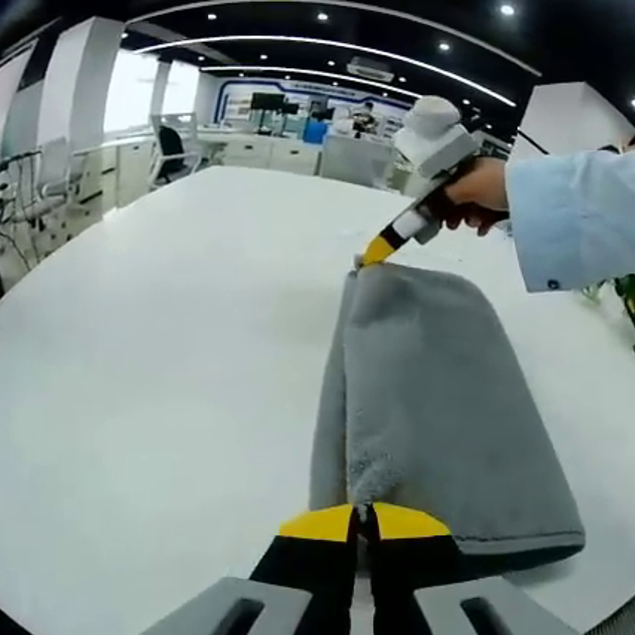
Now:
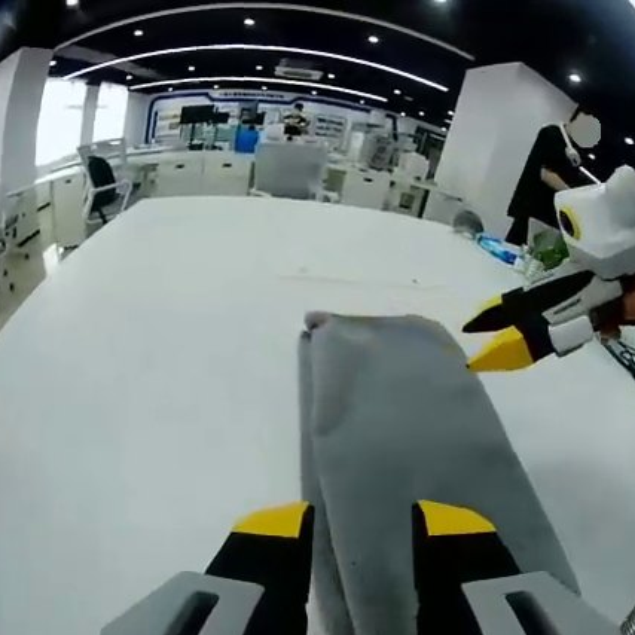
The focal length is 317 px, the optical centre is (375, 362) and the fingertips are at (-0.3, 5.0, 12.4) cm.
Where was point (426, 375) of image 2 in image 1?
[458, 330]
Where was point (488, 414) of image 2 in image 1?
[516, 378]
